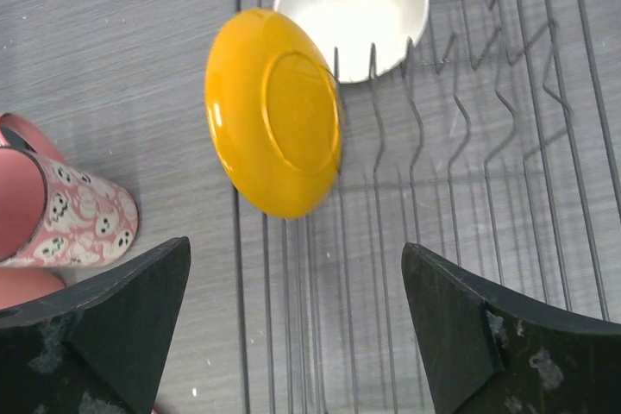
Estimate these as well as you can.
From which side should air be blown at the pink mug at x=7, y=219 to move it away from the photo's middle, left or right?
right
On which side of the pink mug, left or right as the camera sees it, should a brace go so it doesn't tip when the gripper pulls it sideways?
right
